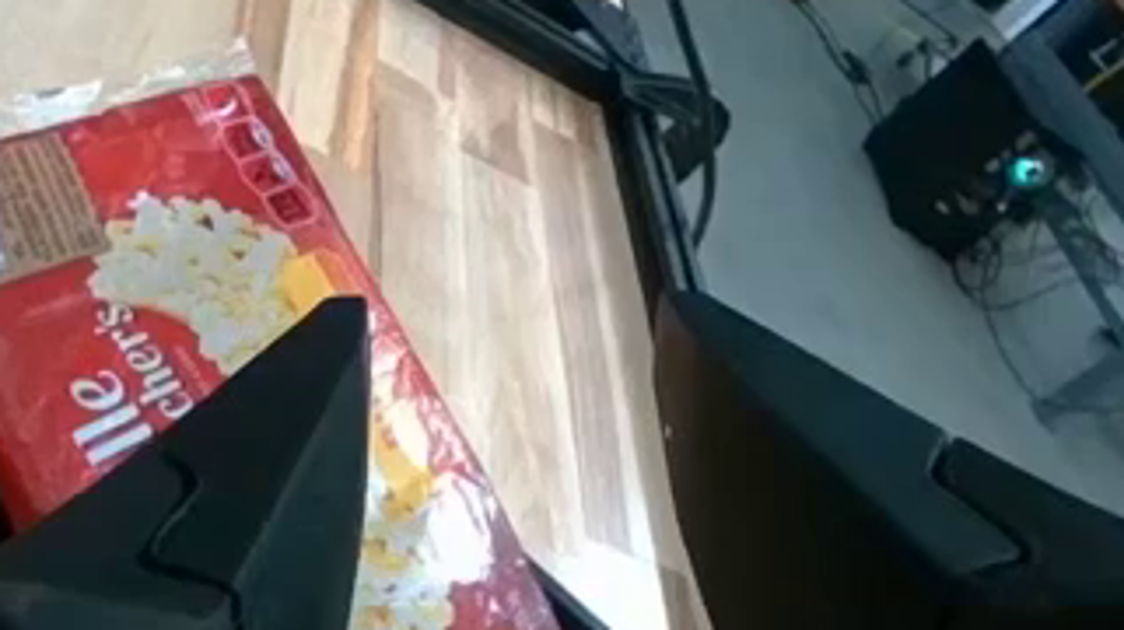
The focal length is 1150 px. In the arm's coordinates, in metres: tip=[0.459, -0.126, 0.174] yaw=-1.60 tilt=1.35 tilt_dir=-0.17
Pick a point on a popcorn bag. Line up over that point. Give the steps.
Popcorn bag: pixel (194, 348)
Going straight down, the gripper lands: below the image
Gap right in the image ≈ -0.004 m
Gap up in the image ≈ 0.092 m
Image right, in the arm's axes = (cos(yaw), sin(yaw)) = (cos(-1.60), sin(-1.60)) = (-0.029, -1.000)
Image up, in the arm's axes = (-sin(yaw), cos(yaw)) = (1.000, -0.029)
Move = gap right * image right + gap up * image up = -0.004 * (-0.029, -1.000) + 0.092 * (1.000, -0.029) = (0.092, 0.001) m
Target = tip + move = (0.459, -0.126) + (0.092, 0.001) = (0.551, -0.125) m
Length of the move = sqrt(0.092^2 + 0.001^2) = 0.092 m
Lined up before moving (within 0.02 m)? 0.092 >= 0.02, so no
